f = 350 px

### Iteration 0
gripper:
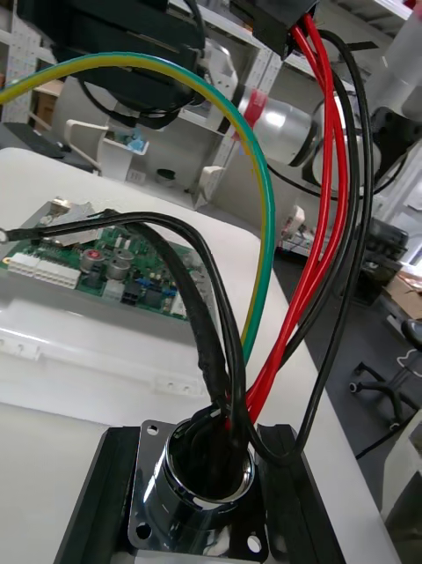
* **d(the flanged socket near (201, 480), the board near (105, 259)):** 24.2 centimetres
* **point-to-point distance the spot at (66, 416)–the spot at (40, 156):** 78.6 centimetres

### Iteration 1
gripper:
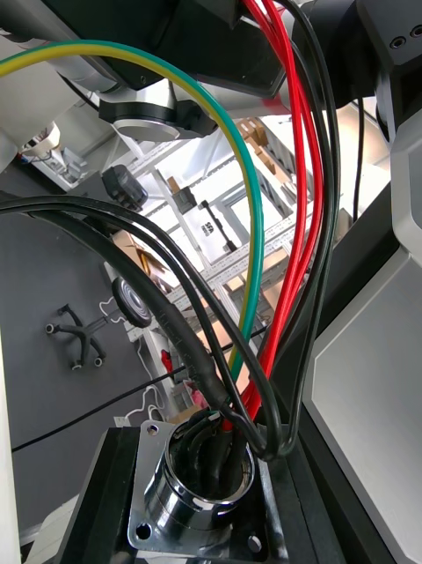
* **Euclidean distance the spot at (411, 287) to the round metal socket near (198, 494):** 14.0 centimetres
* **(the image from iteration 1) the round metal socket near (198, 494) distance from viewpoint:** 8.4 centimetres

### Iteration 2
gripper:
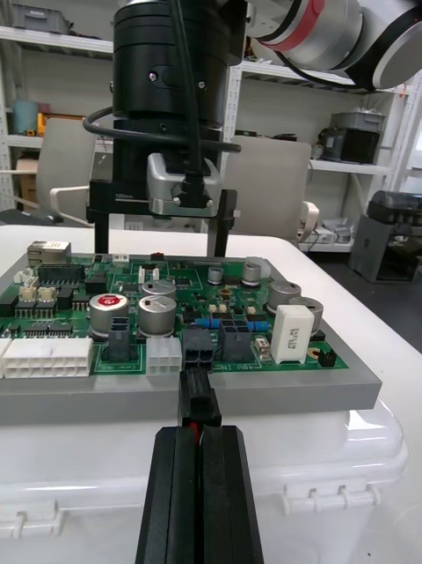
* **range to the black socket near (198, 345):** 13.6 centimetres
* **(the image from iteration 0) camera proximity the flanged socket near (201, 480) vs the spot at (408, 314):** the flanged socket near (201, 480)
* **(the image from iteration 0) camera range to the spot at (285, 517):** 7.9 centimetres
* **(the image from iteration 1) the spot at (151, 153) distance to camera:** 291.6 centimetres
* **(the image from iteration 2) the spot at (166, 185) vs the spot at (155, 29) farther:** the spot at (155, 29)
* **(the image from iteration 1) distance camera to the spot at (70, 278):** 233.1 centimetres
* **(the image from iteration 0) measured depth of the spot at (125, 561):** 7.6 centimetres
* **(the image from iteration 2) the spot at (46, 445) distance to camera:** 13.5 centimetres
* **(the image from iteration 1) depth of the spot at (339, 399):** 17.7 centimetres
